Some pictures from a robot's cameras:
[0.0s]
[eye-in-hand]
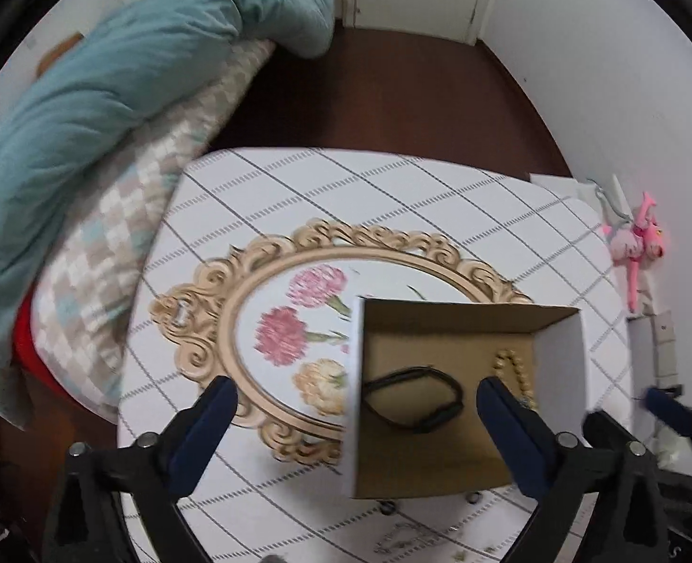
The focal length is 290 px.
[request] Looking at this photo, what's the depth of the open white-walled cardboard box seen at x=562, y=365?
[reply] 18.2cm
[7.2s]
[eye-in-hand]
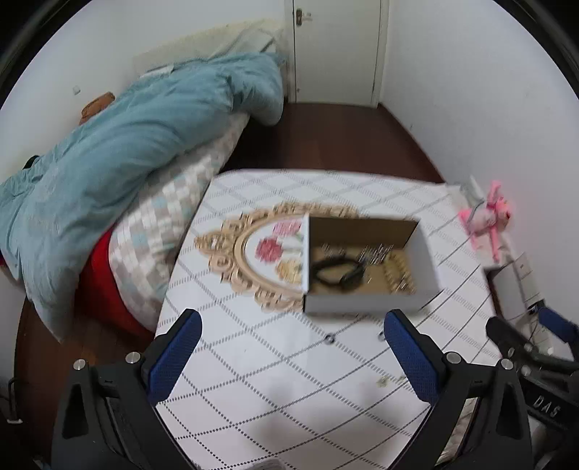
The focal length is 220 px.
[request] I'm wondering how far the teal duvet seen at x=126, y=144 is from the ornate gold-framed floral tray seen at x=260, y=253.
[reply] 35.0cm
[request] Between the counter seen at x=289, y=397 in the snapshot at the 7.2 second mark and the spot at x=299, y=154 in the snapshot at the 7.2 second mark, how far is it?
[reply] 133.7cm
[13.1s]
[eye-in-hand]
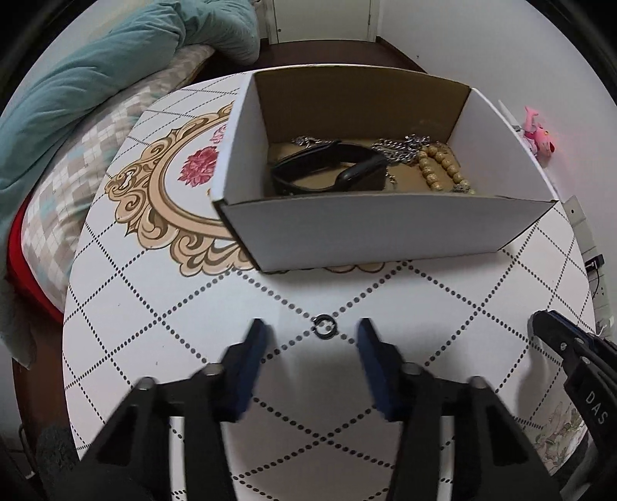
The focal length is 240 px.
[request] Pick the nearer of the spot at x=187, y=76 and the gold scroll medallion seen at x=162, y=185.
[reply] the gold scroll medallion seen at x=162, y=185
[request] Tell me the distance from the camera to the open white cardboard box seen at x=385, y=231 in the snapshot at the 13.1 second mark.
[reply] 10.3cm
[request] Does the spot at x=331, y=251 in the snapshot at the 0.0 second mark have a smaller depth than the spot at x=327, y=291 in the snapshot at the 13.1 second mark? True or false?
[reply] false
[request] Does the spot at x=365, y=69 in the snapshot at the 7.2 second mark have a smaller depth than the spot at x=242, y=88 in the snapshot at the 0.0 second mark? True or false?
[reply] false
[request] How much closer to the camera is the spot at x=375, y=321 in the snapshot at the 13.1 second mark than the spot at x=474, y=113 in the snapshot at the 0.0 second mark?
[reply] 93.0cm
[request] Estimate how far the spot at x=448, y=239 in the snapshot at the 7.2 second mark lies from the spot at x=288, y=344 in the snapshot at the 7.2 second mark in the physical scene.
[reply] 35.6cm
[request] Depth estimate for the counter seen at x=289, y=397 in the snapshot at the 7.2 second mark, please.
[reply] 22.6cm
